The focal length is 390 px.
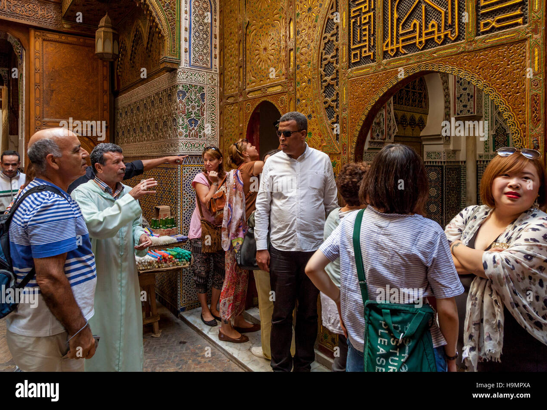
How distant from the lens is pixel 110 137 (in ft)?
23.0

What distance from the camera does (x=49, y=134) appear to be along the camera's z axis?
194cm

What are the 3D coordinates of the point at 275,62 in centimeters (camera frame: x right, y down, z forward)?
(2, -153, 425)

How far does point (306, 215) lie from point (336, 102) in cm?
118

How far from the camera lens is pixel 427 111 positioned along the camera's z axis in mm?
6653

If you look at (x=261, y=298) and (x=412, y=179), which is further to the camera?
(x=261, y=298)

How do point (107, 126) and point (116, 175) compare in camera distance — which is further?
point (107, 126)

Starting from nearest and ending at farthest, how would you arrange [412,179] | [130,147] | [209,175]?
1. [412,179]
2. [209,175]
3. [130,147]

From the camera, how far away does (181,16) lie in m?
4.87

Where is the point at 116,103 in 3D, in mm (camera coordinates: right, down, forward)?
(-2795, -1806, 7015)

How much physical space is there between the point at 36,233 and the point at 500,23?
2.81 metres

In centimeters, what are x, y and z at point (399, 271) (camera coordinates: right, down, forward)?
(48, 25, 150)

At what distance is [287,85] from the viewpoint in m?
4.07

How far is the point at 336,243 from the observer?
5.52ft

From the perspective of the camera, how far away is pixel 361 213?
164 centimetres

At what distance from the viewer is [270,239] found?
10.3 feet

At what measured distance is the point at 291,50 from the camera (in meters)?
4.00

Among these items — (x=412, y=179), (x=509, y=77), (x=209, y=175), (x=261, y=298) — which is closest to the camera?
(x=412, y=179)

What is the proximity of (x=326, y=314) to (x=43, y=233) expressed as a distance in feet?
6.20

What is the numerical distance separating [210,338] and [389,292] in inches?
122

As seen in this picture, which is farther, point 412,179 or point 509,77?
point 509,77

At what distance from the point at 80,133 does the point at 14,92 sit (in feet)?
14.6

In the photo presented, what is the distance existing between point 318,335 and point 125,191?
2.20 m
